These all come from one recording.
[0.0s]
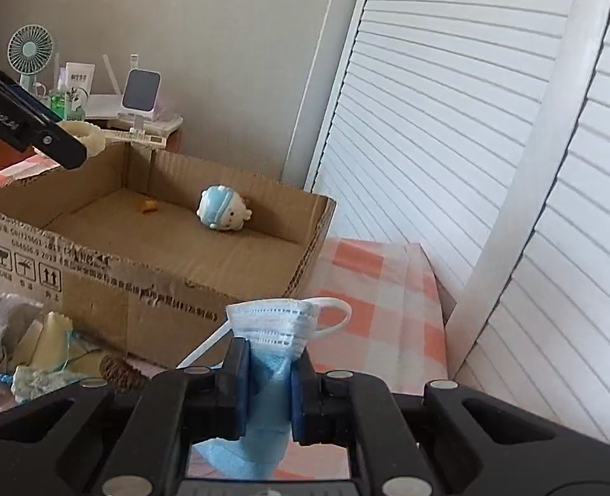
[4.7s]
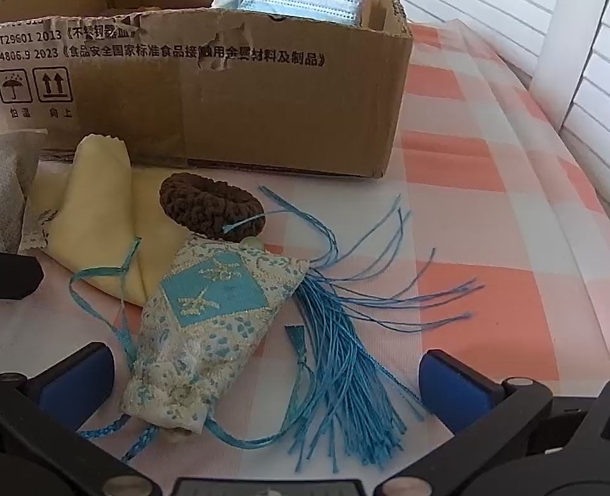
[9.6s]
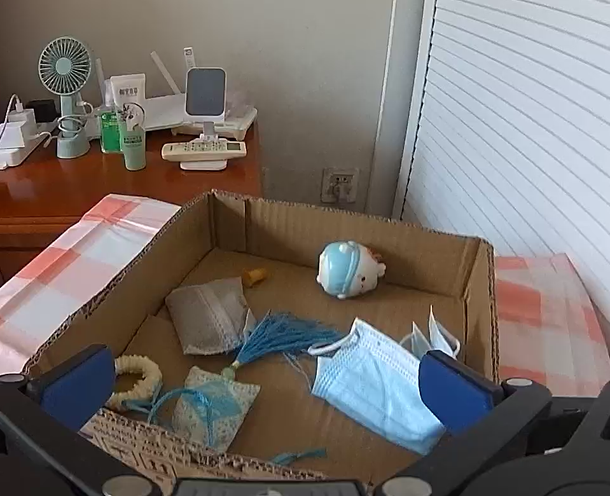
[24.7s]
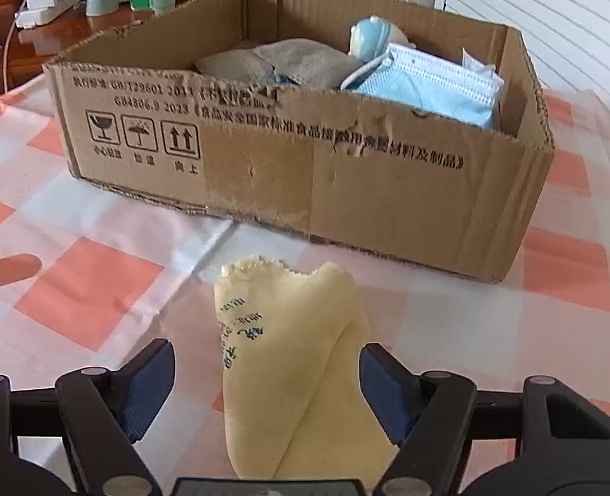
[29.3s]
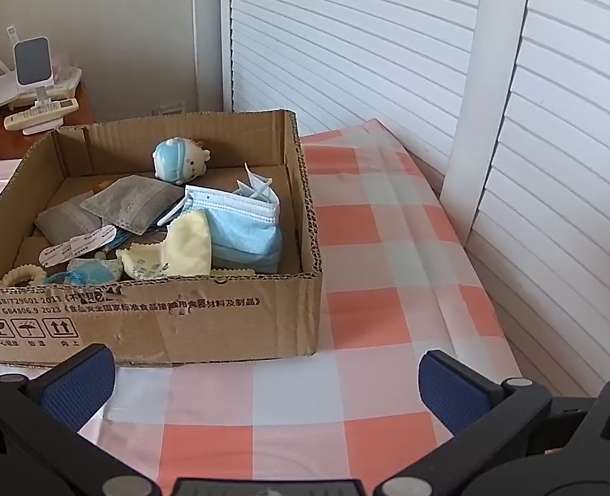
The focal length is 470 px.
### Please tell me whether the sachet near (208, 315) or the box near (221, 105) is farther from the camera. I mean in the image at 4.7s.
the box

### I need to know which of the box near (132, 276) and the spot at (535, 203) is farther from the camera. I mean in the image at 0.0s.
the spot at (535, 203)

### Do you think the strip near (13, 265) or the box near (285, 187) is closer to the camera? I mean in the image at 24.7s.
the strip

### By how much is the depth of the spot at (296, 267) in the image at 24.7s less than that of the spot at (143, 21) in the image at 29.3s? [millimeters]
703 mm

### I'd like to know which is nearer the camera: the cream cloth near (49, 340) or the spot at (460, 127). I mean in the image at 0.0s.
the cream cloth near (49, 340)

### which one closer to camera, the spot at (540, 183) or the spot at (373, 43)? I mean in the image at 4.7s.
the spot at (373, 43)

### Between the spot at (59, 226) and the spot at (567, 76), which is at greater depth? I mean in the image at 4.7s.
the spot at (567, 76)

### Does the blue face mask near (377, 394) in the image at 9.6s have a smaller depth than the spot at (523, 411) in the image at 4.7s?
no

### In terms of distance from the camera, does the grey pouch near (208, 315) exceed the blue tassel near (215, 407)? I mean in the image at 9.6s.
yes

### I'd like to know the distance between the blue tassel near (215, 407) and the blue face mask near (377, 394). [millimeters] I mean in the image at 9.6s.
~99 mm

